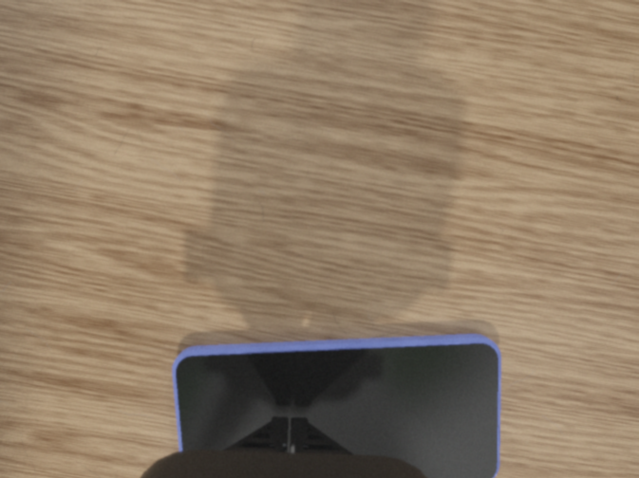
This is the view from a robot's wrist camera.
Q: The gripper should point straight at the phone. How far must it move in each in-plane direction?
a) right by 1.1 inches; up by 0.3 inches
b) left by 1.1 inches; up by 0.3 inches
A: a
Q: I need the offset from my fingertips to the spot at (274, 109) along my own left/right, up/down and forward/back axes.
a) left by 0.2 inches; down by 5.2 inches; forward by 0.7 inches
b) left by 0.2 inches; up by 5.2 inches; forward by 0.7 inches
A: b
Q: In gripper terms, how much left/right and up/down until the tool tip points at the spot at (66, 374)?
a) right by 4.0 inches; up by 0.6 inches
b) left by 4.0 inches; up by 0.6 inches
A: b
Q: Test item: indicate whether the spot at (586, 68) is located left or right of the gripper.
a) right
b) left
A: a
